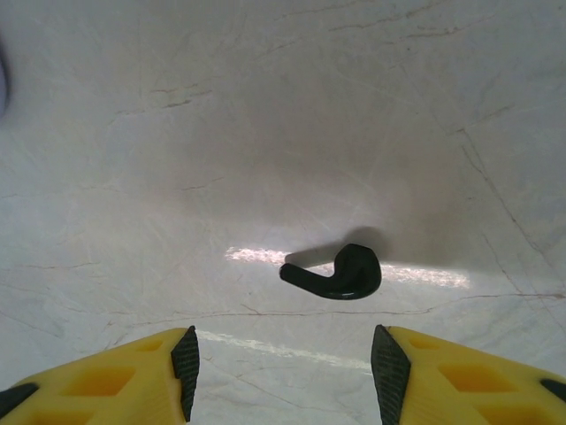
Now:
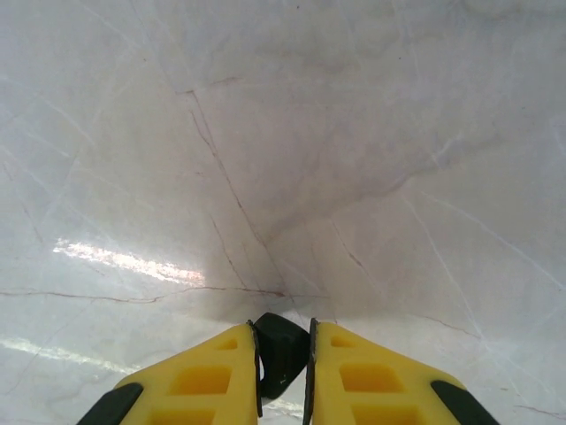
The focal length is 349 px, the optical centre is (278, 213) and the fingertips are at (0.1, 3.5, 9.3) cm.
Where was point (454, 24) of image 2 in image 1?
out of view
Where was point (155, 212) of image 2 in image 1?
[427, 237]
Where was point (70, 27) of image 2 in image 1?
[351, 103]
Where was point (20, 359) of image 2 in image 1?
[312, 363]
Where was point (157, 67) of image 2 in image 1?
[429, 116]
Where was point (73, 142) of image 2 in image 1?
[355, 193]
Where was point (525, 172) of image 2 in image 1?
out of view
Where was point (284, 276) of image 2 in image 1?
[563, 279]
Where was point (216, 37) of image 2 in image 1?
[486, 77]
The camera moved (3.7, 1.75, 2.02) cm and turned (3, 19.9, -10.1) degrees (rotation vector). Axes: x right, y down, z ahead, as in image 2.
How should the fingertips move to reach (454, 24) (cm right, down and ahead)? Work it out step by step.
Same point in image 1: out of view, so can't triangulate
Estimated depth: about 7.5 cm
Right of the camera = (x - centre x) * depth / focal length = (454 - 278) * 7.5 / 349 = 3.8 cm
Down from the camera = (y - centre y) * depth / focal length = (24 - 213) * 7.5 / 349 = -4.1 cm
Offset = (right, down, depth) - fingertips = (3.8, -4.1, 7.5) - (0.1, 3.5, 9.3) = (3.7, -7.6, -1.8) cm
Between the fingers? no
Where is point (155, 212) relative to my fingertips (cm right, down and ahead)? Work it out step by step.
Same point in image 1: (427, 237)
Lens distortion: small
Corrected for the turn = (427, 237) rotated by (-3, -19.9, 10.1) degrees = (291, 267)
Shift in x = 291 - 155 = 136 px
Pixels from centre = 291 - 278 = 13 px
Depth = (focal length * move right - pixels from centre * move ahead) / shift = (349 * 3.7 - 13 * 2.02) / 136 = (1291.3 - 26.26) / 136 = 1265.04 / 136 = 9.3 cm
Right of the camera = (x - centre x) * depth / focal length = (155 - 278) * 9.3 / 349 = -3.3 cm
Down from the camera = (y - centre y) * depth / focal length = (212 - 213) * 9.3 / 349 = 0.0 cm
Offset = (right, down, depth) - fingertips = (-3.3, 0.0, 9.3) - (0.1, 3.5, 9.3) = (-3.4, -3.5, 0.0) cm
Between the fingers? no
